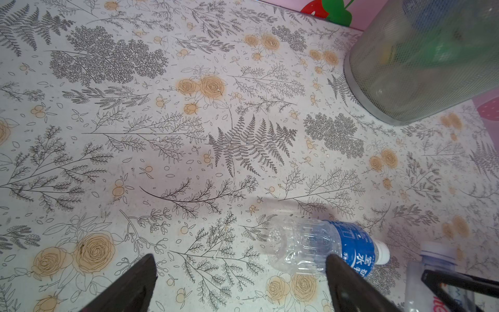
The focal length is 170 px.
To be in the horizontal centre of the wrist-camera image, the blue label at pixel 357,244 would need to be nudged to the left.
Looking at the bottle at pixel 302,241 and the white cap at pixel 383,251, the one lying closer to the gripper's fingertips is the bottle.
